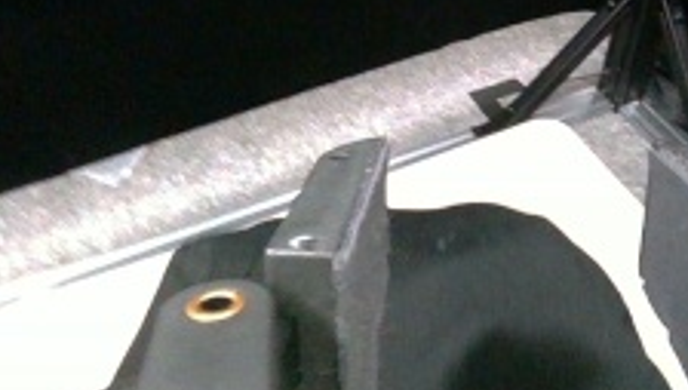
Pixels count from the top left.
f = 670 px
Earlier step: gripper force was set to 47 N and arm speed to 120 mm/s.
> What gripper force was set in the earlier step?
The gripper force was set to 47 N.
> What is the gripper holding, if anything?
The photo does not clearly show the gripper holding anything.
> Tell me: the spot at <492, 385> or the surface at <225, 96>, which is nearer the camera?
the spot at <492, 385>
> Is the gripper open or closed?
Not clear from this view
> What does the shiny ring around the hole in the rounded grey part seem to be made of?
It seems to be made of a brass-like metal.
